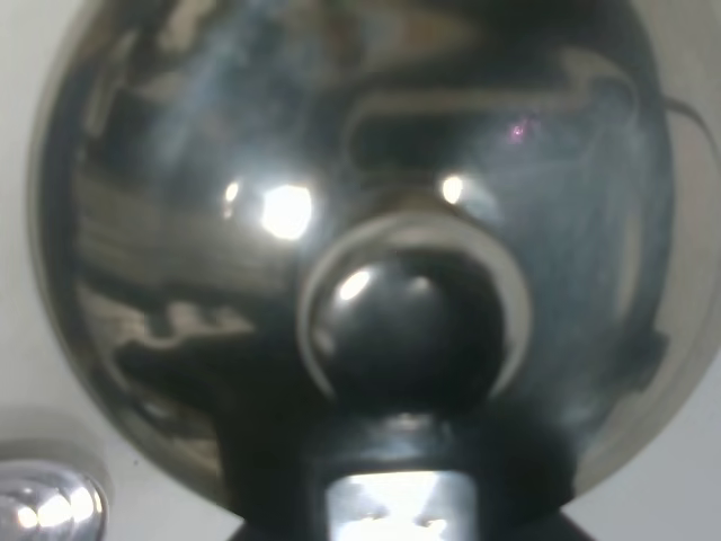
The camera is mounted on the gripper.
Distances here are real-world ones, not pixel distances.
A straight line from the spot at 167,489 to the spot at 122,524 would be 0.02 m long.
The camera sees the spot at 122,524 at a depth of 0.29 m.
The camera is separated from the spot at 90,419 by 0.25 m.
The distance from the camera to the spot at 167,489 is 0.30 m.
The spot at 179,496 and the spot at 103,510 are 0.04 m apart.
